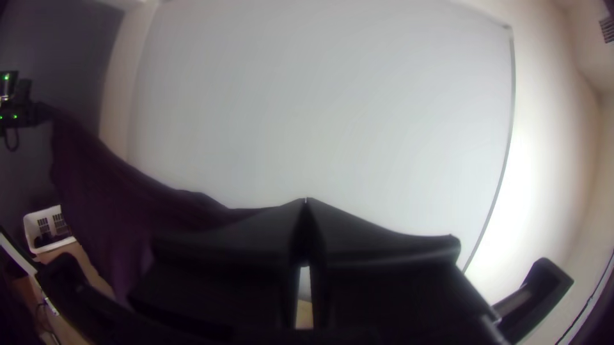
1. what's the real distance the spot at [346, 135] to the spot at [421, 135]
roughly 25.3 cm
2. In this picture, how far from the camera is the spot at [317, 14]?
roughly 67.8 cm
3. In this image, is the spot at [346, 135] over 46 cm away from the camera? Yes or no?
yes
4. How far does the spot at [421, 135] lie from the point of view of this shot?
roughly 64.8 cm
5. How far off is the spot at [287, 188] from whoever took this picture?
roughly 75.8 cm
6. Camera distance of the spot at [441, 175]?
roughly 64.4 cm
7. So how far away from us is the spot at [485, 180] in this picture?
roughly 60.4 cm
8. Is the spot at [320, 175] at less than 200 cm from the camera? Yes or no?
yes
